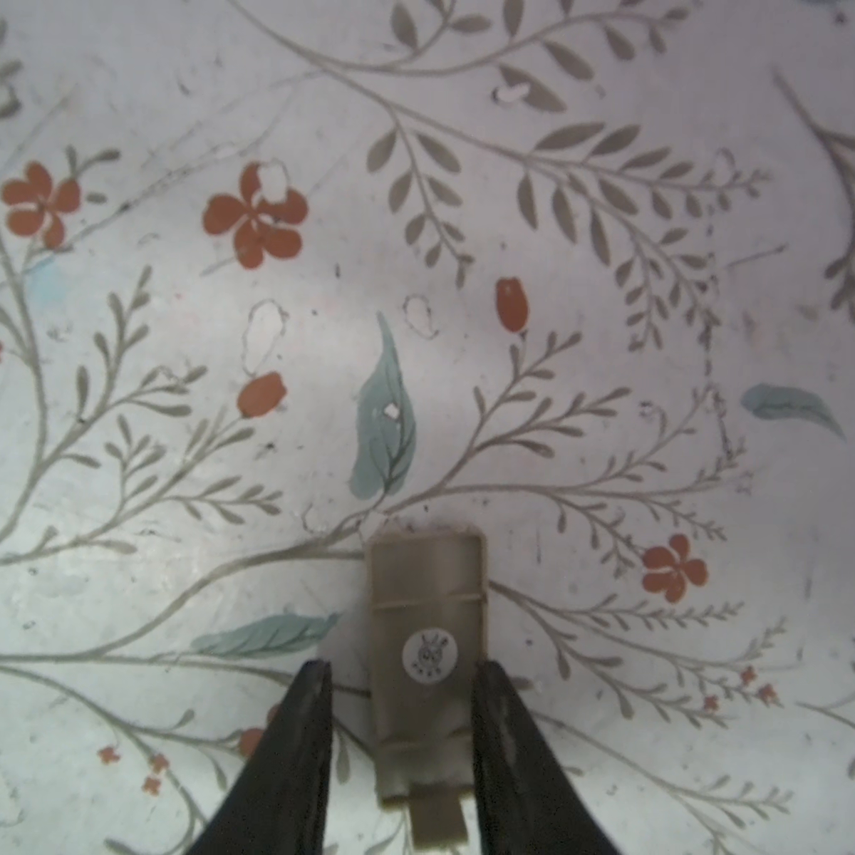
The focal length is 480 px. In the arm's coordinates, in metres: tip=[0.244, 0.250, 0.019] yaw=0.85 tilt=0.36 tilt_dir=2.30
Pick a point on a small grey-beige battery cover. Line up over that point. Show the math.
Small grey-beige battery cover: pixel (425, 568)
Where the gripper would land: (397, 678)
Offset right in the picture ≈ 0.006 m
Offset up in the picture ≈ 0.022 m
Picture right, in the arm's axes = (cos(yaw), sin(yaw)) = (cos(0.85), sin(0.85)) = (0.660, 0.751)
Picture up, in the arm's axes = (-sin(yaw), cos(yaw)) = (-0.751, 0.660)
Move = offset right × picture right + offset up × picture up = 0.006 × (0.660, 0.751) + 0.022 × (-0.751, 0.660) = (-0.013, 0.019) m
Goal = tip + move = (0.244, 0.250) + (-0.013, 0.019) = (0.231, 0.269) m
Distance to move = √((-0.013)² + 0.019²) = 0.023 m
Lined up before moving (within 0.02 m)? 0.023 ≥ 0.02, so no
